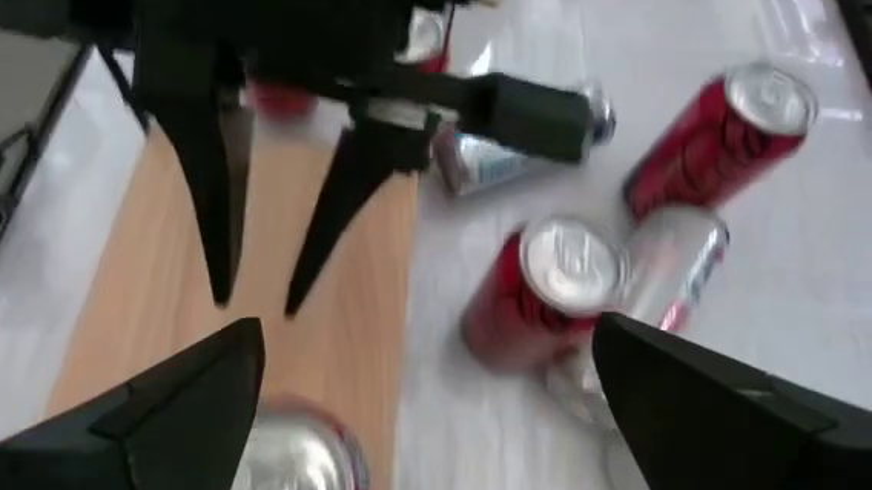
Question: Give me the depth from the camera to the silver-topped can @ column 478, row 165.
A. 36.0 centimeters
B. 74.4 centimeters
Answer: A. 36.0 centimeters

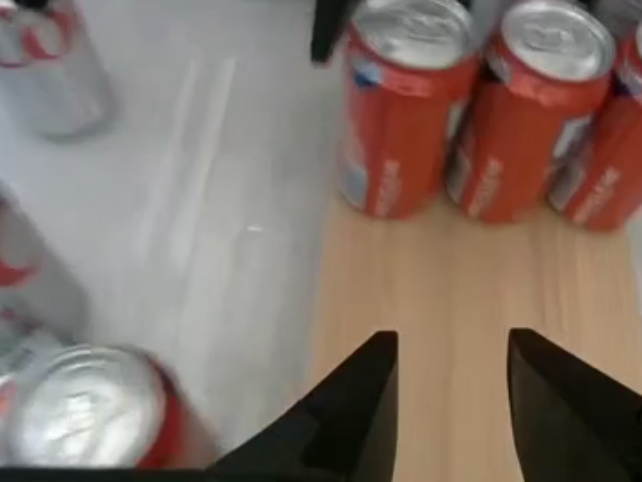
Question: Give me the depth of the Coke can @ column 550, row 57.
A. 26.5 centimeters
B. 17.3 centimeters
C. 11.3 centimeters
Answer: A. 26.5 centimeters

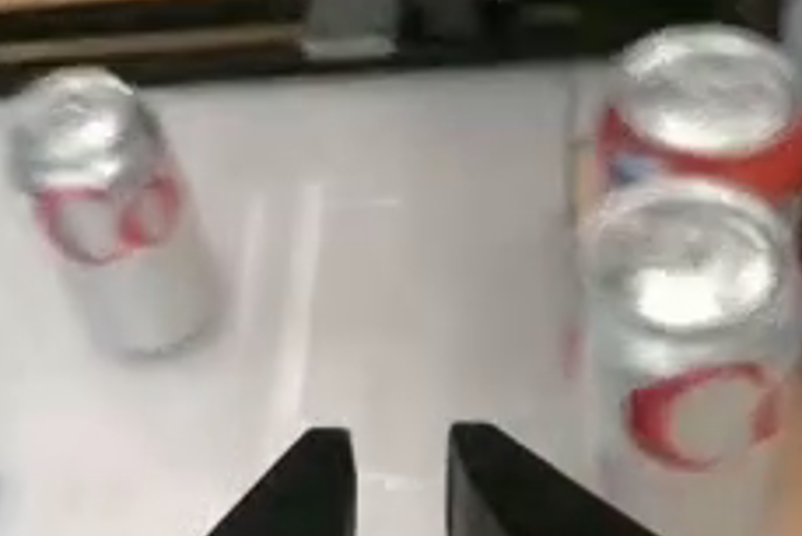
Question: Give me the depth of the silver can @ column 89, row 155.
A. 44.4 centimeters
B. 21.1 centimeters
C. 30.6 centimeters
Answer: A. 44.4 centimeters

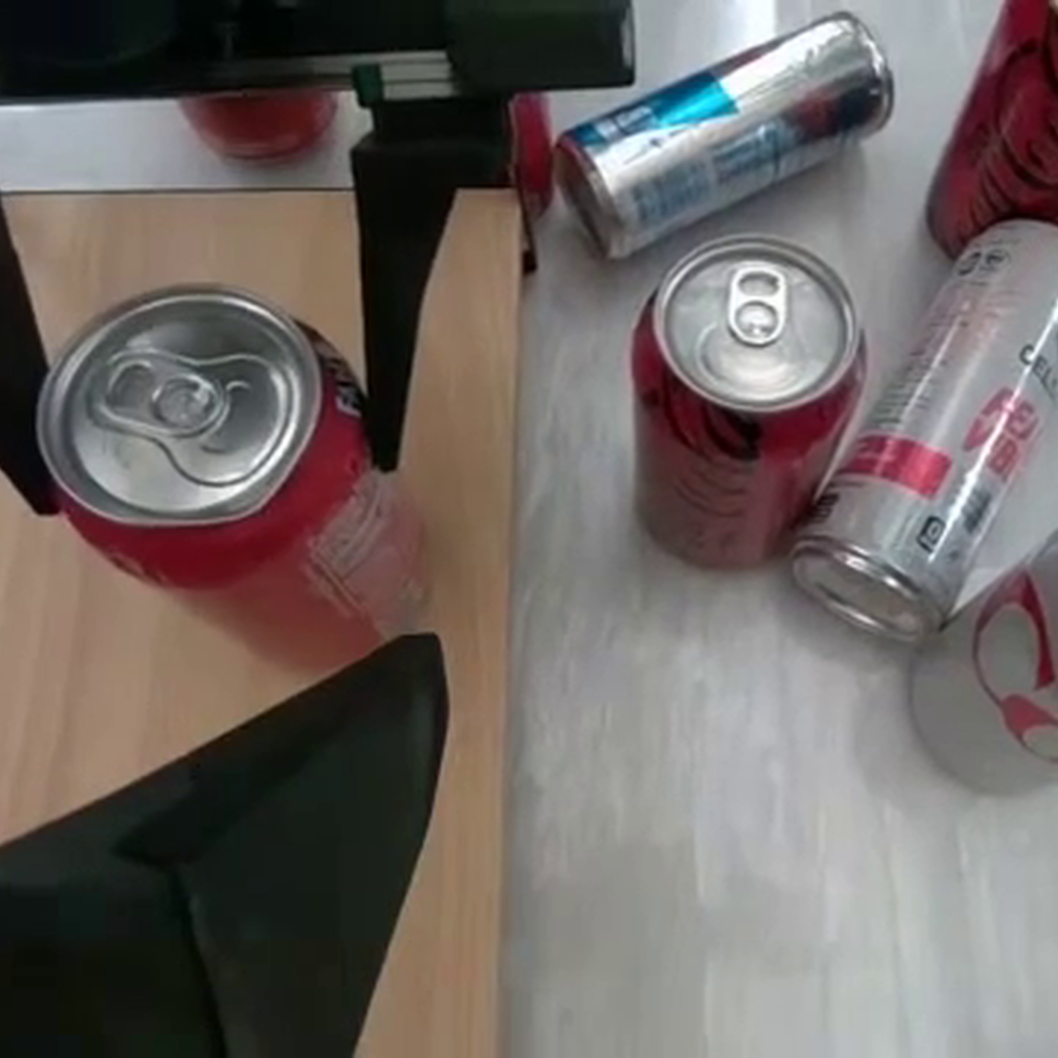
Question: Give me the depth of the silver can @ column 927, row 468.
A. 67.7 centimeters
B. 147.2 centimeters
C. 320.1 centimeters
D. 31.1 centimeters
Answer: D. 31.1 centimeters

